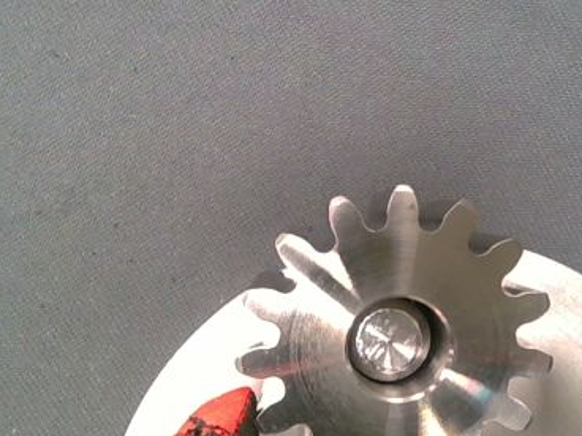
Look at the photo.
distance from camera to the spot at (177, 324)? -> 13.5 cm or so.
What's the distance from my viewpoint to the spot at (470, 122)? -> The depth is 13.9 cm.
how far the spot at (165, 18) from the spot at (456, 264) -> The distance is about 8.8 cm.
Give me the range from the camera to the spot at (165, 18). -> Close to 13.9 cm.
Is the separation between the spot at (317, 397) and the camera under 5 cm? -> No.
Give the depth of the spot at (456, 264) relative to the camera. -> The spot at (456, 264) sits about 8.9 cm away.
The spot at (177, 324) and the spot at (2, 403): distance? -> Around 3.9 cm, point to point.
